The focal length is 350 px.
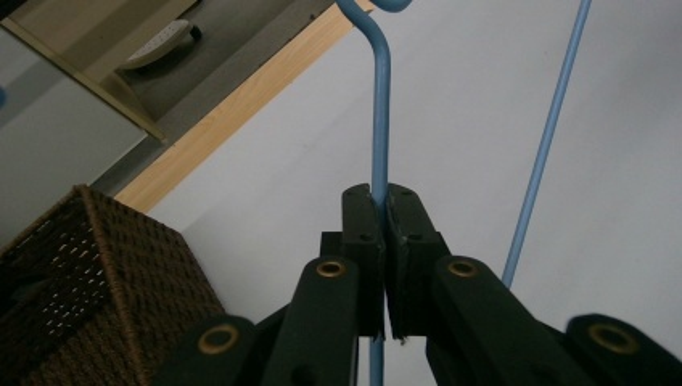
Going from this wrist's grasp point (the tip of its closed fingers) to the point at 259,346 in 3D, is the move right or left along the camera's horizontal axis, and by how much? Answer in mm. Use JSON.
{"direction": "left", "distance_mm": 23}

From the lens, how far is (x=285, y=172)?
1.258 feet

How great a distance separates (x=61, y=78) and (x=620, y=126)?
1.439 meters

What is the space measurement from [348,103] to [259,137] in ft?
0.373

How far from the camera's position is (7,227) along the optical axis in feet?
4.121

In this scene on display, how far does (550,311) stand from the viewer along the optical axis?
0.248m

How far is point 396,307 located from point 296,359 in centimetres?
3.8

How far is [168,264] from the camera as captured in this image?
0.306 meters

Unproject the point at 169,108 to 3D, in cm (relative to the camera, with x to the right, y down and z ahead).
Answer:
(-76.2, -37.5, 154.1)

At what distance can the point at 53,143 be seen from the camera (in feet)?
3.940

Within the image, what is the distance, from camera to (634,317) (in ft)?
0.758

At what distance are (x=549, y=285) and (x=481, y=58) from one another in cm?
23.7

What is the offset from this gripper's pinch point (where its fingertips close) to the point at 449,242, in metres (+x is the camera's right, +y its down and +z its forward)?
(0.081, 0.034, 0.180)

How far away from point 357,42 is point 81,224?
0.359 m

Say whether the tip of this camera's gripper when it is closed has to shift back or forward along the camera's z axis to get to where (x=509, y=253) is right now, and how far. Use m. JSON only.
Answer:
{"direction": "forward", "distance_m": 0.159}

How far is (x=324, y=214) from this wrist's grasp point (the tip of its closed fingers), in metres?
0.233

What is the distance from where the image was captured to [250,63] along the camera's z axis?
148.8 cm

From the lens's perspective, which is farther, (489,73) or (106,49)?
(106,49)

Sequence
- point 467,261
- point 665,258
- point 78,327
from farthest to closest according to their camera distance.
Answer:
point 78,327 → point 665,258 → point 467,261

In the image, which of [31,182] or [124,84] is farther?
[124,84]

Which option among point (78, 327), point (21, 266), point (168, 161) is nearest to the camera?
point (21, 266)

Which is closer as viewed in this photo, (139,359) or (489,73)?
(139,359)

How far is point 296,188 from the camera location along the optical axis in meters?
0.369

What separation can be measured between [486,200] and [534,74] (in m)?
0.142

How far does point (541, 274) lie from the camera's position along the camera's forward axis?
0.260 metres

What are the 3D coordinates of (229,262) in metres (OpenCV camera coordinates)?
(-0.115, 0.071, 0.355)

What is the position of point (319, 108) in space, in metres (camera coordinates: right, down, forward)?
(-0.026, -0.099, 0.410)
